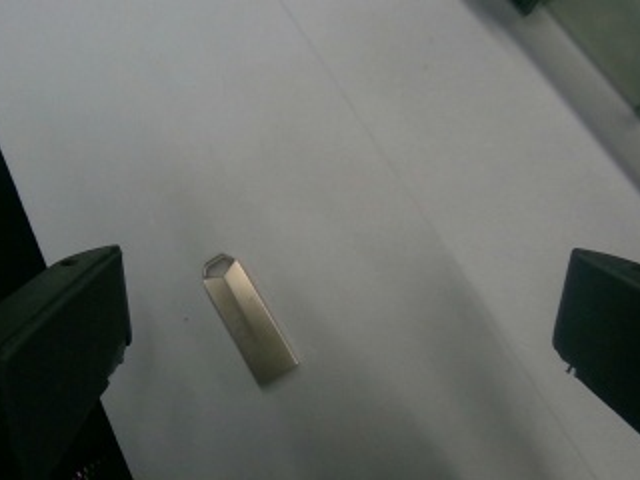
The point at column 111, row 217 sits 0.135 meters from the camera.
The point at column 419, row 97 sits 0.140 meters from the camera.
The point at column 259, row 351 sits 0.123 meters from the camera.
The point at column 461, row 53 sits 0.143 meters from the camera.
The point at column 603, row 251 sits 0.128 meters from the camera.
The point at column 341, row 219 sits 0.133 meters from the camera.
